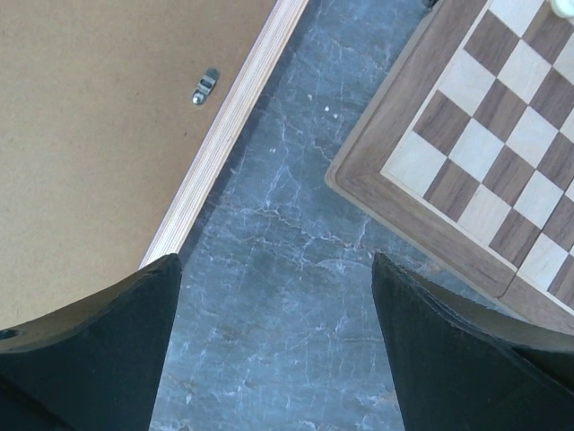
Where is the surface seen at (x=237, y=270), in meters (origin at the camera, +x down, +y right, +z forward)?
(0.035, -0.032, 0.249)

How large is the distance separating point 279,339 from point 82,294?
125 mm

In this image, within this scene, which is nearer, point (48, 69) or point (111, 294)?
point (111, 294)

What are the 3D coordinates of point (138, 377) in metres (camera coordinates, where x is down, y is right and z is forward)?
(0.044, -0.040, 0.104)

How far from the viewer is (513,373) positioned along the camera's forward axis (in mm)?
61

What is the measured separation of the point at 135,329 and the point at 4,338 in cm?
3.5

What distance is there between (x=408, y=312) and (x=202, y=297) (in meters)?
0.164

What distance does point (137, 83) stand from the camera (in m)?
0.221

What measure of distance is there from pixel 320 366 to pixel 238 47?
0.703 ft

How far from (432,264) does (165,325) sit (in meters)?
0.209

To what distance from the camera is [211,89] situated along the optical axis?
0.743 feet

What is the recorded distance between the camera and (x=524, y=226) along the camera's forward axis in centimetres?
26.3

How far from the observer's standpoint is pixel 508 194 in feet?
0.847

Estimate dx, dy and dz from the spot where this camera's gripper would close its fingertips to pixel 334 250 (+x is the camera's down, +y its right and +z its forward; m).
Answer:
(0.006, 0.036, 0.113)

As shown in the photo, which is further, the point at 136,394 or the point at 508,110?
the point at 508,110

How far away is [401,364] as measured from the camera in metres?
0.115

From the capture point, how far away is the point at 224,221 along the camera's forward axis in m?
0.245

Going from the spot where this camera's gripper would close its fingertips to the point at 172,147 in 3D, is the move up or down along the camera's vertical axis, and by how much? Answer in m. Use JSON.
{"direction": "up", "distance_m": 0.058}

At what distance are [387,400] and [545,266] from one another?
5.72 inches

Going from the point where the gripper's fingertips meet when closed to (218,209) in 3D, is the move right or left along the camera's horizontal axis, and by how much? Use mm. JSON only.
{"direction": "left", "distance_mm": 39}

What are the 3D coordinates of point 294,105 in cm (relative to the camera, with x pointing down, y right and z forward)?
(-7.0, 0.5, 24.8)

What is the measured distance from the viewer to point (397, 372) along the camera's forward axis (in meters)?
0.119

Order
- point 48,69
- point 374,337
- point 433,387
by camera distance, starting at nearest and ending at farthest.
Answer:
1. point 433,387
2. point 48,69
3. point 374,337

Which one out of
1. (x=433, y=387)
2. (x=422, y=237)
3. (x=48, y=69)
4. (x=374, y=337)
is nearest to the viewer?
(x=433, y=387)

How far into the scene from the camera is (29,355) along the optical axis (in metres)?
0.059

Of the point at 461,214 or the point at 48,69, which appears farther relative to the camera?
the point at 461,214

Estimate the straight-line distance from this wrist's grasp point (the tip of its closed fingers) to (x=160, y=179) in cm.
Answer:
11.3
